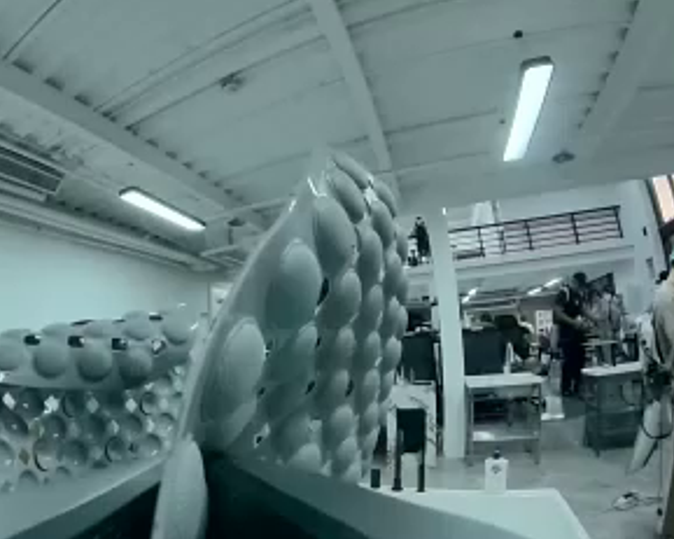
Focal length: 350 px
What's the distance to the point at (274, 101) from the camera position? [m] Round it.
around 2.30 metres
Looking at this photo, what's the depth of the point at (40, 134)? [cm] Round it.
around 193 centimetres
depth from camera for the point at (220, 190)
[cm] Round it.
around 341 centimetres
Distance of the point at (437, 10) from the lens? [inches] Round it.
around 69 inches
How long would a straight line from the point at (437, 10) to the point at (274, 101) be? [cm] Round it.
around 115 centimetres
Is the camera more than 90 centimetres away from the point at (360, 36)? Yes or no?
yes
